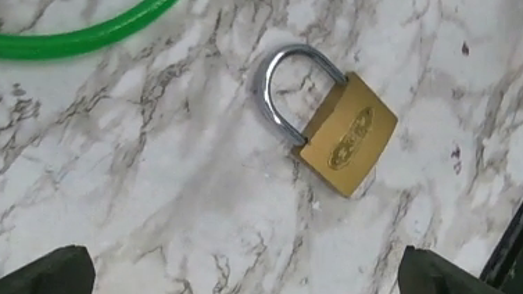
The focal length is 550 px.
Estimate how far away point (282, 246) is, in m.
0.36
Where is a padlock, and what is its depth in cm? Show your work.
Position in the image: (343, 140)
Edges: (262, 62), (377, 158)
Size in the image = sqrt((377 - 262)^2 + (158 - 62)^2) = 150 px
Physical size ≈ 10.0 cm
Distance from the camera = focal length * physical size / size in the image = 550 * 10.0 / 150 = 36.7 cm
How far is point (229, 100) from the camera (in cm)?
32.6
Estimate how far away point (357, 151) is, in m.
0.35
